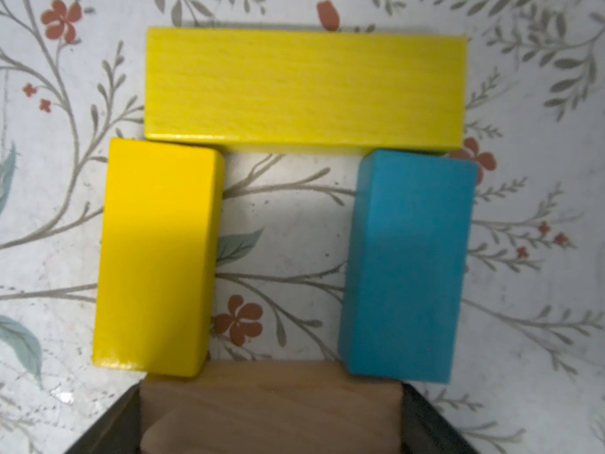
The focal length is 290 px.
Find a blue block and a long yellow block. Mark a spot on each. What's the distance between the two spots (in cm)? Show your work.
Blue block: pixel (407, 267), depth ≈ 8.3 cm
Long yellow block: pixel (303, 85), depth ≈ 8.1 cm
Offset in the image plane ≈ 5.6 cm
Depth offset = 8.3 - 8.1 = 0.2 cm
Distance = √(offset in the image plane² + depth offset²) = √(5.6² + 0.2²) = 5.6 cm
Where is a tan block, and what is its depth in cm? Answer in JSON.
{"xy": [270, 417], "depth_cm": 8.2}
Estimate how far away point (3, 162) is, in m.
0.095
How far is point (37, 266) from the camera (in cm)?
9.6
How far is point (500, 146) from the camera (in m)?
0.096
